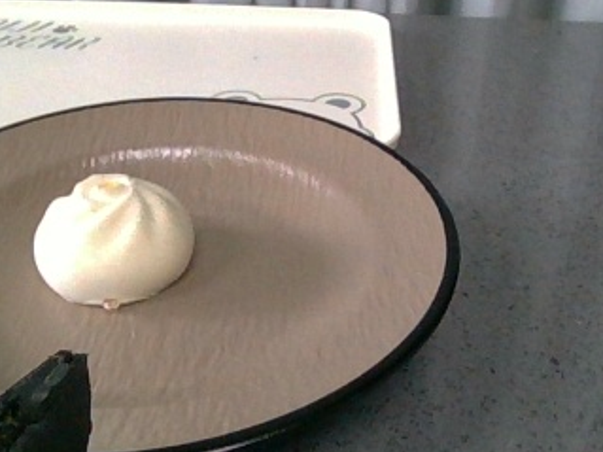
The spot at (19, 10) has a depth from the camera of 66.7cm.
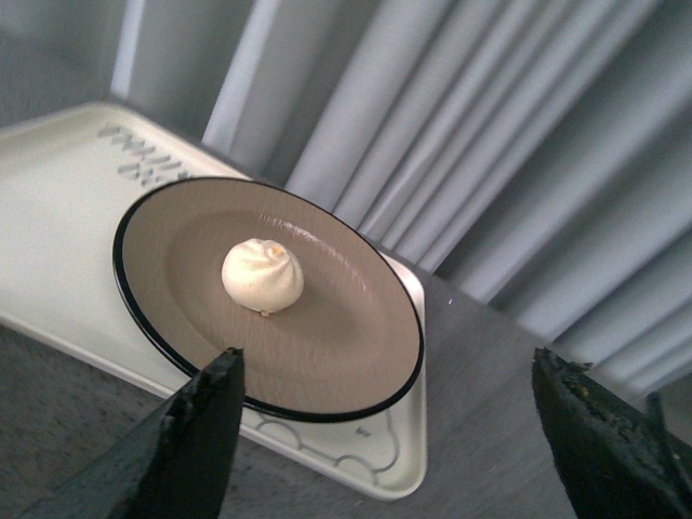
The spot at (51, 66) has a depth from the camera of 39.1cm.
